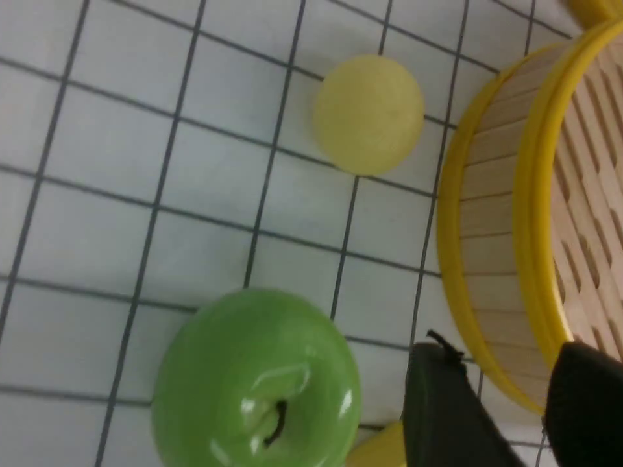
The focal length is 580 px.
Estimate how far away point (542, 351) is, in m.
0.268
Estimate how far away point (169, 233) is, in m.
0.260
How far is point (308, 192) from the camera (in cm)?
28.8
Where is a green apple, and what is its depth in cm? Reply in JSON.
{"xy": [256, 383], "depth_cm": 19.6}
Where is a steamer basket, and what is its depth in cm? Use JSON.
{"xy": [532, 194], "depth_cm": 25.7}
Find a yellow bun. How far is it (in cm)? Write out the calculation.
Position in the image: (366, 115)
Opposite edges: (326, 156), (410, 73)
Apparent span = √((410 − 326)² + (156 − 73)²) = 118 px
Actual span ≈ 5.6 cm
Depth = focal length × actual span ÷ apparent span = 580 × 5.6 ÷ 118 = 27.5 cm
